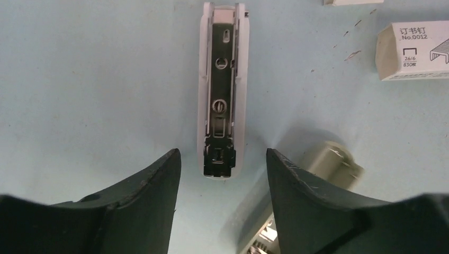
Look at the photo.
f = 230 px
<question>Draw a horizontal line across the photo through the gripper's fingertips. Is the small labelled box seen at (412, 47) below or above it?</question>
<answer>In the photo, the small labelled box seen at (412, 47) is above the gripper's fingertips.</answer>
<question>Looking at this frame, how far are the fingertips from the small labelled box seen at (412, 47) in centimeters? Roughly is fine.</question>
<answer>Around 12 centimeters, I'd say.</answer>
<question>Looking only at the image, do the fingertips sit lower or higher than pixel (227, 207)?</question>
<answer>The fingertips are higher in the image.</answer>
